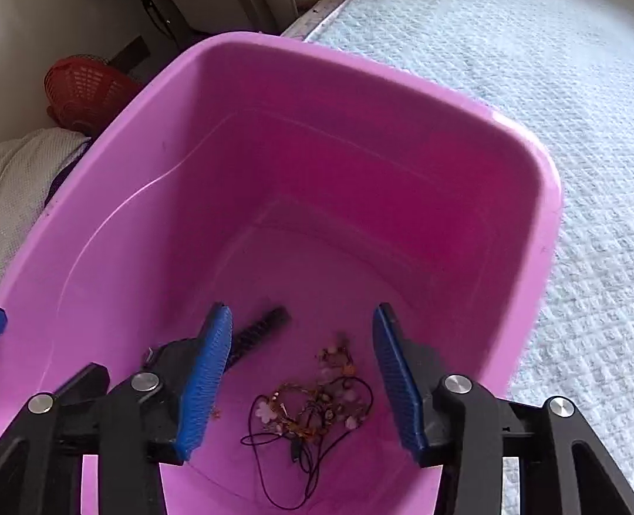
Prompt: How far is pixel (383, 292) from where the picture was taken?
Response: about 32.4 cm

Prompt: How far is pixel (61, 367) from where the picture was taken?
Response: about 22.5 cm

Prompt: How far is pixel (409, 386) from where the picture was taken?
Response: about 8.3 cm

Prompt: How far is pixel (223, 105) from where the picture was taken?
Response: about 24.7 cm

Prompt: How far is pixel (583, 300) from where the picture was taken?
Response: about 29.4 cm

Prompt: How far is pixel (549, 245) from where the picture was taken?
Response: about 13.7 cm

